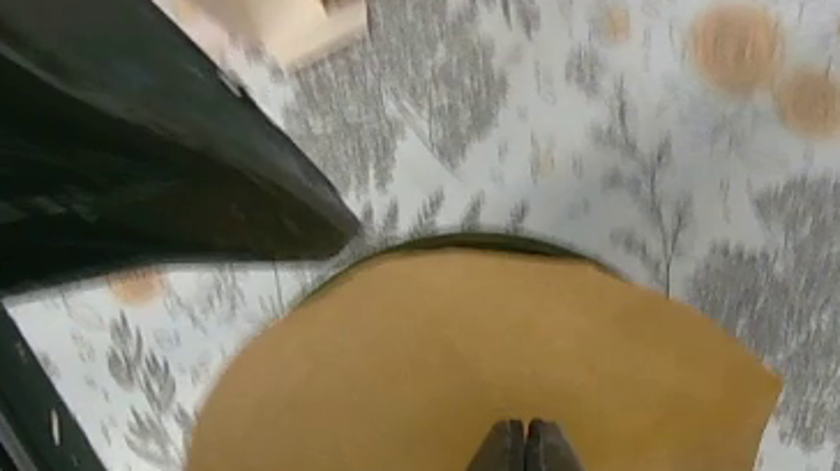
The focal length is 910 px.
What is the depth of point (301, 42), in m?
0.401
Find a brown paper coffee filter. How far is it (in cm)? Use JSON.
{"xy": [347, 421], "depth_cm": 15.4}
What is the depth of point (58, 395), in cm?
41.8
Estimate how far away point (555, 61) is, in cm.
39.1
